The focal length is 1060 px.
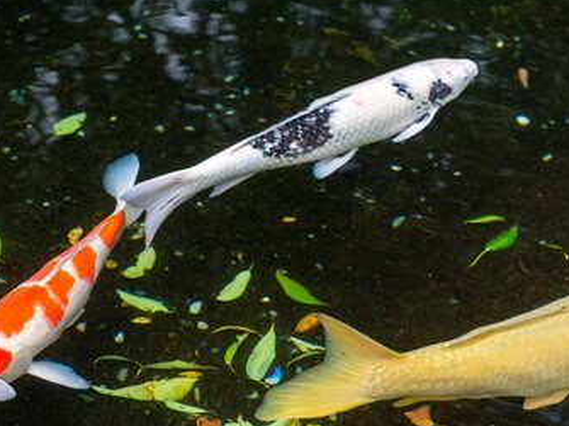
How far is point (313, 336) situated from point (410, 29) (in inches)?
82.3

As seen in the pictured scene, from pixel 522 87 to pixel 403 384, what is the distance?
2.17 metres

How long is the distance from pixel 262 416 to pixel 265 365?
0.34 meters

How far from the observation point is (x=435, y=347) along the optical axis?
333 centimetres

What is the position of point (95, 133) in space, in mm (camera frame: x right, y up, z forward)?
(-826, 351, 4605)

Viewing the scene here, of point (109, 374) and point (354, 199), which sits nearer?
point (109, 374)

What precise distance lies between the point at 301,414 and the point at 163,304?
31.9 inches

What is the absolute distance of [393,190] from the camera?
14.5ft

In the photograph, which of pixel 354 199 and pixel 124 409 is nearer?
pixel 124 409

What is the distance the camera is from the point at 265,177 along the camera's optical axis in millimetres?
4484

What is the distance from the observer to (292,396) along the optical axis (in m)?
3.28

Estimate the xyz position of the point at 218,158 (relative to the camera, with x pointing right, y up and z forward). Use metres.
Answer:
(-0.23, 0.19, 3.71)

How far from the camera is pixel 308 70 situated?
505 cm

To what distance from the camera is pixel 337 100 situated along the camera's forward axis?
3.98 meters

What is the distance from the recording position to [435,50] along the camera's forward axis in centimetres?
516

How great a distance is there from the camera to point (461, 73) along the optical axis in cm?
434

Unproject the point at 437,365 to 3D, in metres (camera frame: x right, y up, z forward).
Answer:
(0.47, -0.47, 3.28)

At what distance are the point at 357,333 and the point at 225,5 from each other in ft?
8.66

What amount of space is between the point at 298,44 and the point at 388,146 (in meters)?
0.86

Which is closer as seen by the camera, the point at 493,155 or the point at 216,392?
the point at 216,392

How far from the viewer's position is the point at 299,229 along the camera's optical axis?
421 cm
